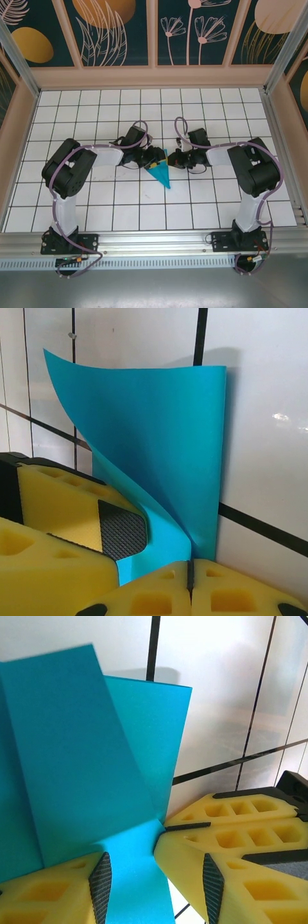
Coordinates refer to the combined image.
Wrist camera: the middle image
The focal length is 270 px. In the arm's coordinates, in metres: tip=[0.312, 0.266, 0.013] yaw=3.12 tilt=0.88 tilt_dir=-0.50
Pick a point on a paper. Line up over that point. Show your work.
Paper: at (166, 445)
Where the gripper would land: (191, 576)
Offset right in the image ~ -0.009 m
Offset up in the image ~ 0.044 m
Image right, in the arm's axes = (cos(yaw), sin(yaw)) = (cos(3.12), sin(3.12)) = (-1.000, 0.022)
Image up, in the arm's axes = (-sin(yaw), cos(yaw)) = (-0.022, -1.000)
Move = offset right * image right + offset up * image up = -0.009 * (-1.000, 0.022) + 0.044 * (-0.022, -1.000) = (0.008, -0.044) m
Goal = tip + move = (0.312, 0.266) + (0.008, -0.044) = (0.320, 0.222) m
Distance to move = sqrt(0.008**2 + (-0.044)**2) = 0.045 m
Lined up to begin with (within 0.02 m)? 0.045 >= 0.02, so no
